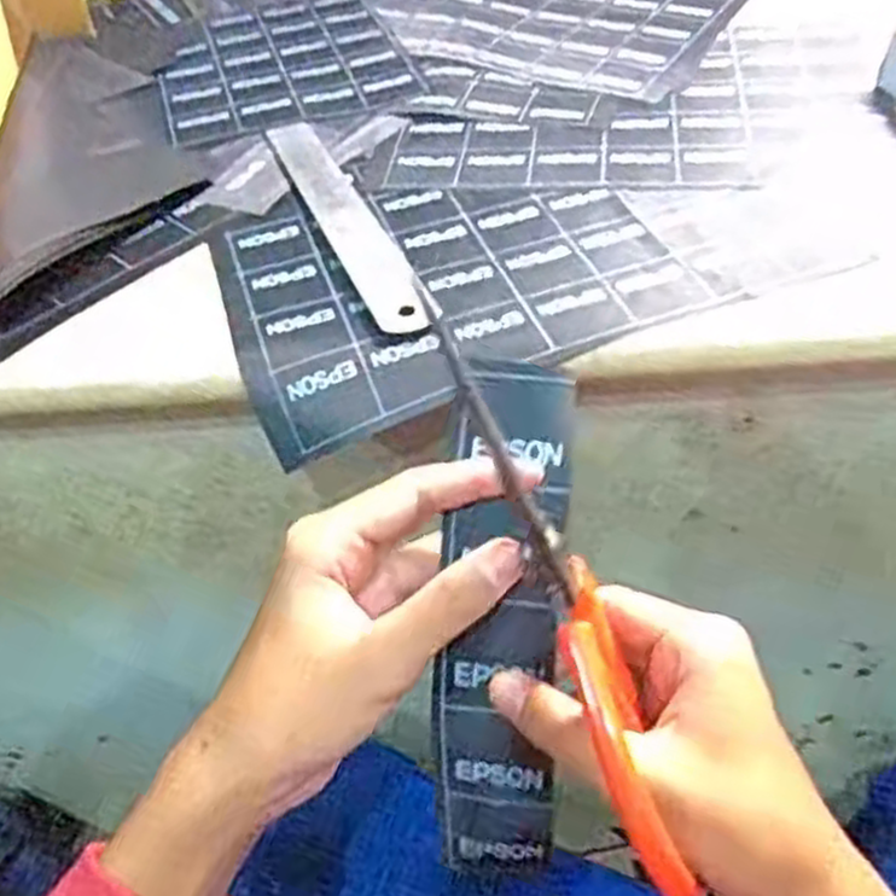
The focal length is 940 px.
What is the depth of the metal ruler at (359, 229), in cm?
50.3
